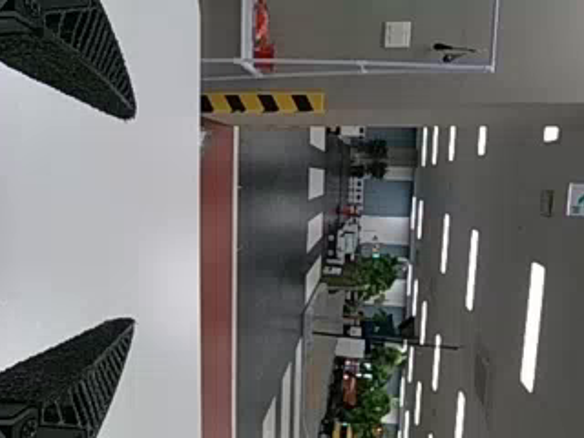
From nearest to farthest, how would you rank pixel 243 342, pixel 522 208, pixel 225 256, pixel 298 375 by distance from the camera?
1. pixel 225 256
2. pixel 243 342
3. pixel 522 208
4. pixel 298 375

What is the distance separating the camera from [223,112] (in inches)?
89.92

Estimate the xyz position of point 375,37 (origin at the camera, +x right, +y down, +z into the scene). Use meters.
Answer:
(0.428, -0.937, 2.025)

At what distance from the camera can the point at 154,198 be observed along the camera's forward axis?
1.685 feet

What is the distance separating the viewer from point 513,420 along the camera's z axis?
14.071 ft

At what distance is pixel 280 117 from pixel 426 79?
0.867 meters

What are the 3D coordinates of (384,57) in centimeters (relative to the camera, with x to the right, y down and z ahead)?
(47.5, -83.4, 202.7)

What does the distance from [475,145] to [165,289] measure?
22.589 ft

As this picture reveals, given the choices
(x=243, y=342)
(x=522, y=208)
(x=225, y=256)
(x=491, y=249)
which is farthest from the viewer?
(x=491, y=249)

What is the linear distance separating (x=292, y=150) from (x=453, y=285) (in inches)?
172.09

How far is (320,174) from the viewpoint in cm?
815.0

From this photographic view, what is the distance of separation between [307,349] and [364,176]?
4.945 metres

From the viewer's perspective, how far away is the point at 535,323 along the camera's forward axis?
3836 millimetres

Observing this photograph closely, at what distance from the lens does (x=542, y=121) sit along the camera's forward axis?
238.3cm

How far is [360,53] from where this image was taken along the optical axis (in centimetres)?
204.9

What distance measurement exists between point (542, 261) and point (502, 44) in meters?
2.668

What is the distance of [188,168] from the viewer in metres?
0.602

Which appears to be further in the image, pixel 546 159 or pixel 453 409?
pixel 453 409

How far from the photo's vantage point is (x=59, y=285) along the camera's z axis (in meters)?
0.363

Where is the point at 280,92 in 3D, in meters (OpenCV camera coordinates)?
(-0.064, -0.687, 2.133)

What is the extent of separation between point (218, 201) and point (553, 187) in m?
3.057

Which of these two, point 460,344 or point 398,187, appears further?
point 398,187

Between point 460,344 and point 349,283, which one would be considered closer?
point 460,344
